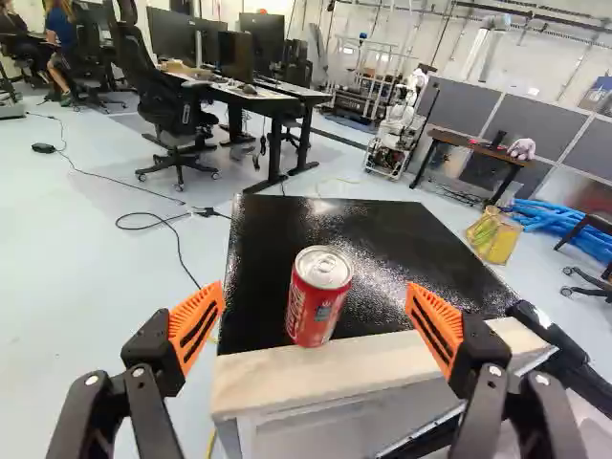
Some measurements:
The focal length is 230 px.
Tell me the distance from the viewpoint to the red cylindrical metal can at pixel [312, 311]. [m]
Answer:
around 0.214 m
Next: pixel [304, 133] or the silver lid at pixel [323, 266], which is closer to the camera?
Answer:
the silver lid at pixel [323, 266]
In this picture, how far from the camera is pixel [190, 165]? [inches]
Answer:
around 83.0 in
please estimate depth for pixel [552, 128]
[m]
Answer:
around 2.438 m
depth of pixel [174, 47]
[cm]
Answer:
around 191.7 cm
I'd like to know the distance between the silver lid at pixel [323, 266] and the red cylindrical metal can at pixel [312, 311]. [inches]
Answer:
around 1.7 in
